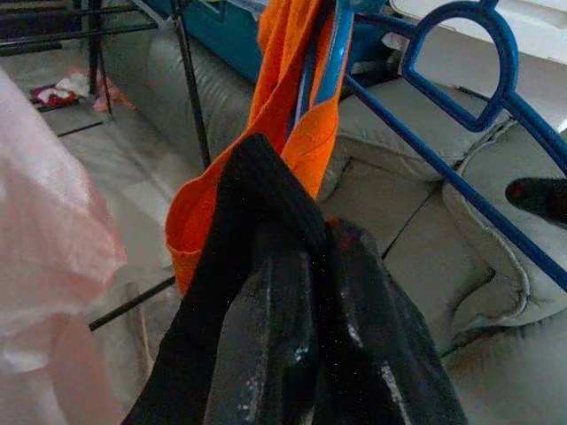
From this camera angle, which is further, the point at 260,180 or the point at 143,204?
the point at 143,204

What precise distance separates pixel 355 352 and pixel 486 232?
481mm

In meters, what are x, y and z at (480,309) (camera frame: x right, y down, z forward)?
(0.297, 0.150, 0.549)

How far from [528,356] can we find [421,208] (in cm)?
25.4

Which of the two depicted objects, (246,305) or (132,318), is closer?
(246,305)

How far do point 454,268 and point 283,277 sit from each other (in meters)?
0.565

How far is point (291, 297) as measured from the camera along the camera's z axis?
6.3 cm

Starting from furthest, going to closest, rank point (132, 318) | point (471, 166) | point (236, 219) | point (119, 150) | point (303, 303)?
point (119, 150), point (132, 318), point (471, 166), point (236, 219), point (303, 303)

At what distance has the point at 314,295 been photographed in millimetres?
70

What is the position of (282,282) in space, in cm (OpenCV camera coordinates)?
(-0.1, 1.3, 6.5)

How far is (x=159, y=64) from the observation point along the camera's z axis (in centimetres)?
80.8

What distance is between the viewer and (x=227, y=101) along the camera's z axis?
0.703 metres

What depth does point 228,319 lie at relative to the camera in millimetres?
67

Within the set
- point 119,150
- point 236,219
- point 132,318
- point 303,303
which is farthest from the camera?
point 119,150

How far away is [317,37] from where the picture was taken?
130 millimetres

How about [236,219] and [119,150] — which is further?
[119,150]

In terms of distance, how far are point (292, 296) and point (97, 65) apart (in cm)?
121.8

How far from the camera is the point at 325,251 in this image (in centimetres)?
7.4

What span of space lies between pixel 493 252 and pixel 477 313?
132 millimetres

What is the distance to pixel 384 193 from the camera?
598mm

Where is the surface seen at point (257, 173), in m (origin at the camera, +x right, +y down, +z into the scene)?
(-0.007, -0.009, 0.083)

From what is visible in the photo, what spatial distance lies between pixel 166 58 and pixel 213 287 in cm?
80.3

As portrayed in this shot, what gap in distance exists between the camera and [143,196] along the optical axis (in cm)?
100.6
